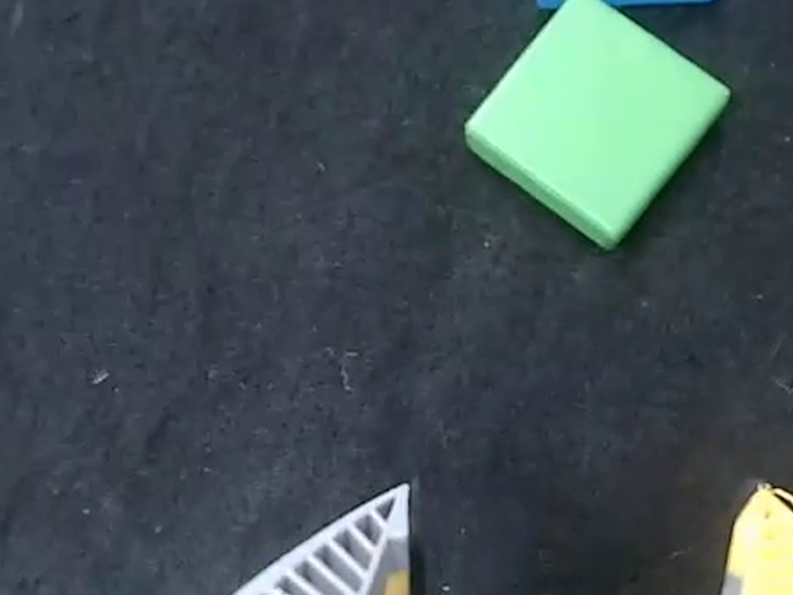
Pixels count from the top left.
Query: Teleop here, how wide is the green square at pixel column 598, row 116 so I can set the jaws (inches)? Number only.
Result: 1.4
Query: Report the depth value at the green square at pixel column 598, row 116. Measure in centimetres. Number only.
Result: 15.0
